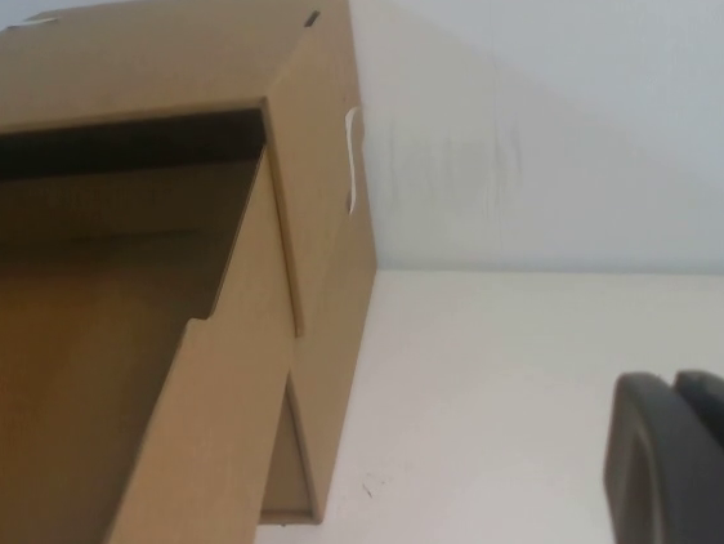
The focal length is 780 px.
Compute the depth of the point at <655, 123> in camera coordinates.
675 millimeters
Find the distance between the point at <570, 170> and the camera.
717 millimeters
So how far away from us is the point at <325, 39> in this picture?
557 millimeters
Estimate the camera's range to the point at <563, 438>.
566 millimeters
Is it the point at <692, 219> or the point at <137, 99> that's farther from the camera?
the point at <692, 219>
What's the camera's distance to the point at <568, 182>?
723 millimeters
